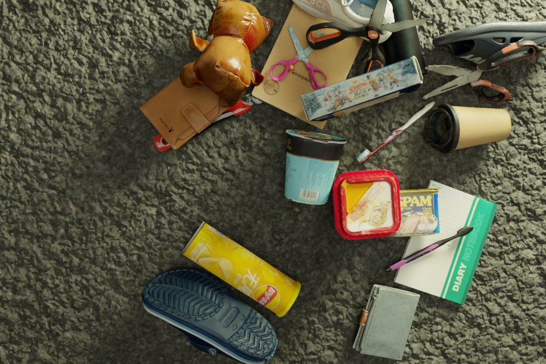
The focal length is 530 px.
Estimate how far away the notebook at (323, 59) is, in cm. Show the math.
Edges: (326, 20), (283, 111)
True size across the view ≈ 18.6 cm
Size in the image = √((326 − 283)² + (111 − 20)²) = 101 px
Depth = focal length × true size ÷ size in the image = 530 × 18.6 ÷ 101 = 97.6 cm
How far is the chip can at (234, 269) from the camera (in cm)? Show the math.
Edges: (192, 236), (294, 303)
True size across the view ≈ 21.8 cm
Size in the image = √((294 − 192)² + (303 − 236)²) = 122 px
Depth = focal length × true size ÷ size in the image = 530 × 21.8 ÷ 122 = 94.7 cm
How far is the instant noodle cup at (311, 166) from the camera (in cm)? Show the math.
Edges: (315, 132), (315, 204)
True size across the view ≈ 13.0 cm
Size in the image = 204 − 132 = 72 px
Depth = focal length × true size ÷ size in the image = 530 × 13.0 ÷ 72 = 95.7 cm
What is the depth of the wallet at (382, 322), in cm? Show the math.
Edges: (395, 288), (375, 356)
True size across the view ≈ 13.4 cm
Size in the image = √((395 − 375)² + (356 − 288)²) = 71 px
Depth = focal length × true size ÷ size in the image = 530 × 13.4 ÷ 71 = 100.0 cm
